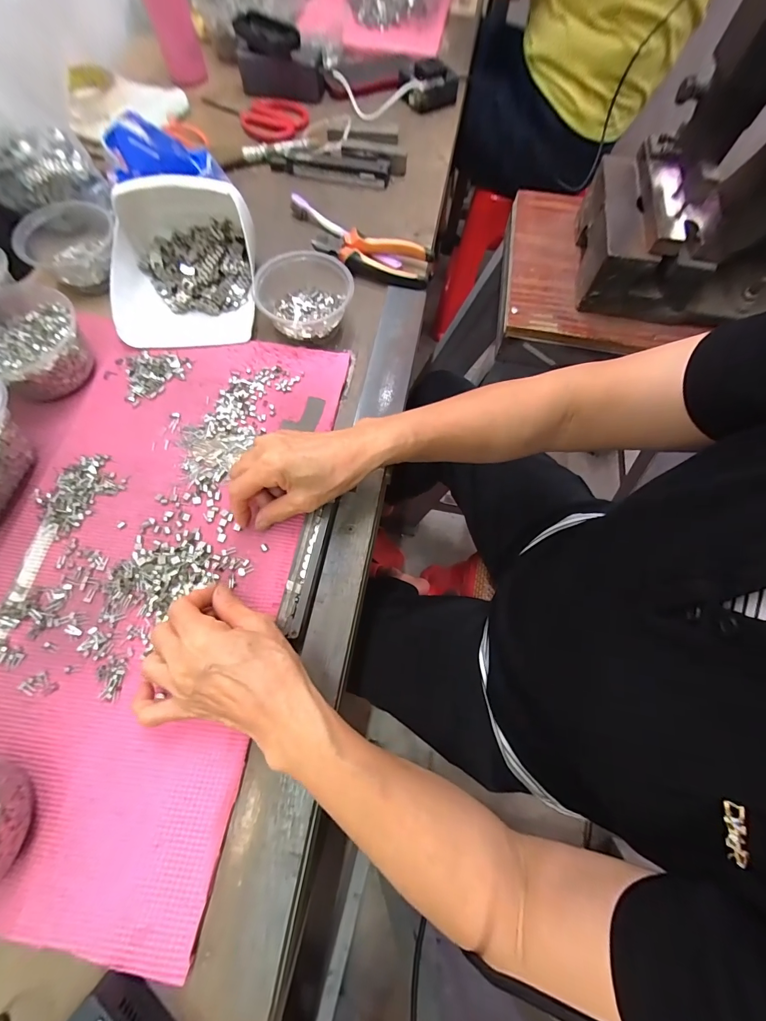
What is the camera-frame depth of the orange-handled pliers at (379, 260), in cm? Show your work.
Opposite edges: (312, 244), (431, 269)
Physical size across the view ≈ 15.6 cm
Size in pixels = √((431 − 312)² + (269 − 244)²) = 122 px
Focal length ≈ 380 px
Depth = focal length × physical size ÷ size in pixels = 380 × 15.6 ÷ 122 = 48.6 cm
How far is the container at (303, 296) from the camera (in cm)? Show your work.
Opposite edges: (252, 293), (353, 293)
Physical size across the view ≈ 11.6 cm
Size in pixels = 353 − 252 = 101 px
Depth = focal length × physical size ÷ size in pixels = 380 × 11.6 ÷ 101 = 43.6 cm
